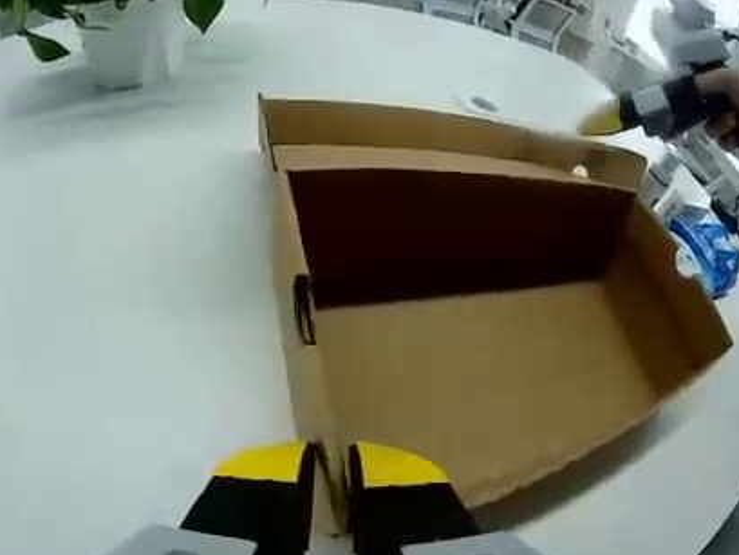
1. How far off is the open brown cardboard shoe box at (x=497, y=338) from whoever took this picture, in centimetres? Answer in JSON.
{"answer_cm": 22.5}
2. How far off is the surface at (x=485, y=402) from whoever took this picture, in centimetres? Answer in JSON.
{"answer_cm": 19.7}
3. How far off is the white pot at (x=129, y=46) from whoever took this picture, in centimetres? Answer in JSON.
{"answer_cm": 31.0}
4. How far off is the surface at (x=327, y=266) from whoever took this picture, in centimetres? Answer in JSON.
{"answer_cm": 20.7}
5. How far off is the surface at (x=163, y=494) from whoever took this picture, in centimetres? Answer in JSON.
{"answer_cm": 14.8}
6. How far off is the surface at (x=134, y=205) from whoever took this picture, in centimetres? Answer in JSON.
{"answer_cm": 25.2}
